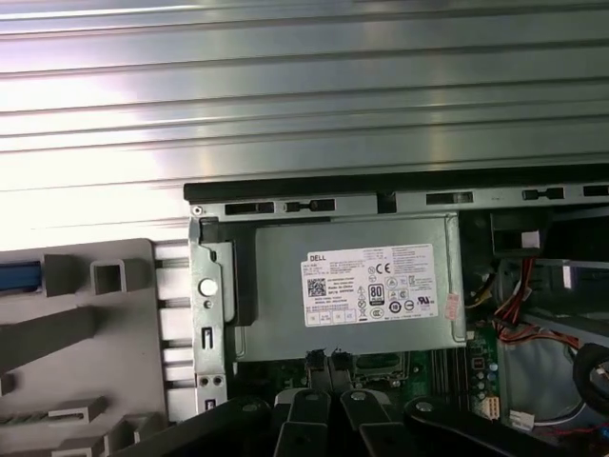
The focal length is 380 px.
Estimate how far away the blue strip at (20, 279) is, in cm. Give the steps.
Actual size ≈ 2.4 cm
Opposite edges: (20, 261), (21, 291)
Size in pixels = √((21 − 20)² + (291 − 261)²) = 30 px
Distance = focal length × actual size / size in pixels = 380 × 2.4 / 30 = 30.4 cm
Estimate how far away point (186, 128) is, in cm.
37.5
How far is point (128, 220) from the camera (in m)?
0.37
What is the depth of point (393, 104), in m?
0.38
